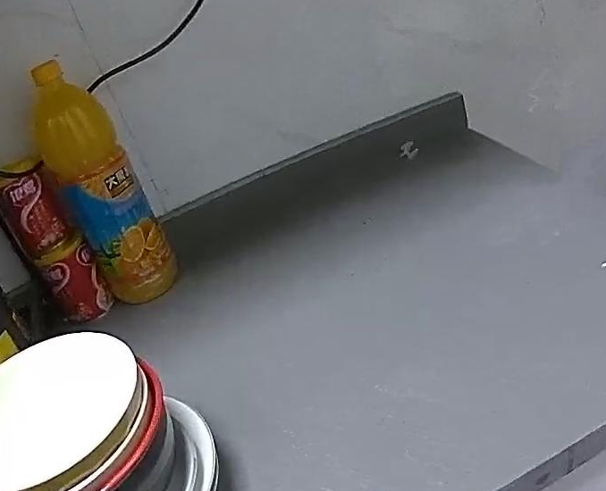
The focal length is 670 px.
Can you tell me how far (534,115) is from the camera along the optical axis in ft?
3.065

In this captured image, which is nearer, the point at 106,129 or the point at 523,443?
the point at 523,443

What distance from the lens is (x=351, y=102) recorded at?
0.828 m

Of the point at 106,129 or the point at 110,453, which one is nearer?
the point at 110,453

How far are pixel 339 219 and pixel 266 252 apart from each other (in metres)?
0.092

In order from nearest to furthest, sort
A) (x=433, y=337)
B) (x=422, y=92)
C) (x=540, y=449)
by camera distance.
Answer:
(x=540, y=449), (x=433, y=337), (x=422, y=92)

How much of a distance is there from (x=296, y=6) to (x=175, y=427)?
1.656 ft

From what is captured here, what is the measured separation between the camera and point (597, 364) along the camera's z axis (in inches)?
18.68

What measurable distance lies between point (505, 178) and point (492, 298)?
0.215m

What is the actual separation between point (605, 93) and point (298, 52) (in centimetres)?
51.5

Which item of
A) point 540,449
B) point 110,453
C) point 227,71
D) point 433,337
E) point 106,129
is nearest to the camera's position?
point 110,453

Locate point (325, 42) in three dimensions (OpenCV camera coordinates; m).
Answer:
(0.028, -0.248, 0.784)

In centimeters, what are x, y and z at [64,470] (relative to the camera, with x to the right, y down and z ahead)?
(-14.2, 13.1, 36.1)

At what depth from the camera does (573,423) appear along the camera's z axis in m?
0.437

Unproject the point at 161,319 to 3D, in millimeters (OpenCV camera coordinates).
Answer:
(-152, 77, 701)

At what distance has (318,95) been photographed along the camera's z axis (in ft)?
2.655

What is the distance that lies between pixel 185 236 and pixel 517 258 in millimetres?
395

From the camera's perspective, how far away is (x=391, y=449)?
0.466 metres

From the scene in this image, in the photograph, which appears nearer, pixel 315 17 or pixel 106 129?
pixel 106 129

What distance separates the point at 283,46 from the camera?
0.768 metres

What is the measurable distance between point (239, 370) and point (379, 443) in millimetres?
167

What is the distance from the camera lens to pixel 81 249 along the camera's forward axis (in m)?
0.709

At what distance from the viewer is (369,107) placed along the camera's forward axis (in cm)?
83.9
